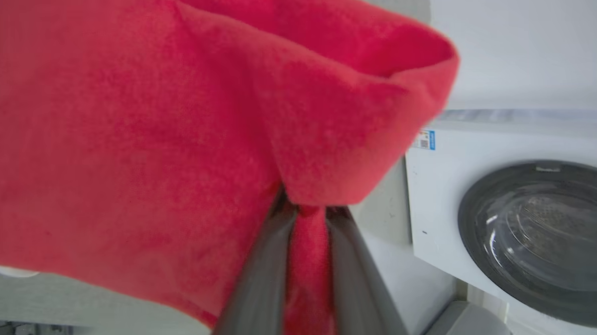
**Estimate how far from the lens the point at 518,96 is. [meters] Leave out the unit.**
0.619

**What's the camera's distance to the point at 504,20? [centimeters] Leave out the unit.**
48.6

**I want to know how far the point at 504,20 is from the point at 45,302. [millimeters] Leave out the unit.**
805

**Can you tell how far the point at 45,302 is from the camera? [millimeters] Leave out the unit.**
169

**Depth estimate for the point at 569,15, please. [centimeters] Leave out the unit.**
41.3

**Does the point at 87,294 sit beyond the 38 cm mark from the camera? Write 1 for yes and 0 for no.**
0

